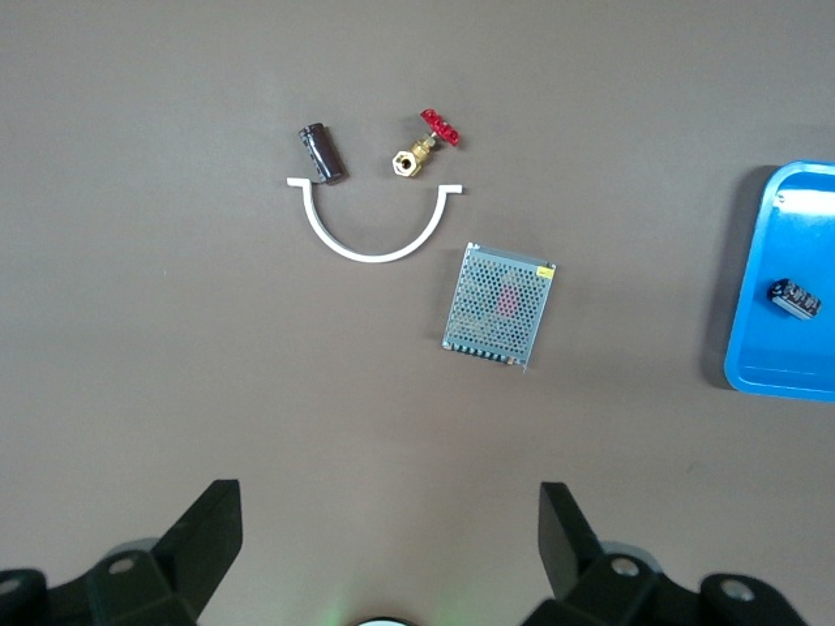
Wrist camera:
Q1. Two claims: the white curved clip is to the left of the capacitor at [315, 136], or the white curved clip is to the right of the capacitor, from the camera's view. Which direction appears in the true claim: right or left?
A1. right

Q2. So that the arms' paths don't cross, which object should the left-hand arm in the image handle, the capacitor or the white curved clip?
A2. the capacitor

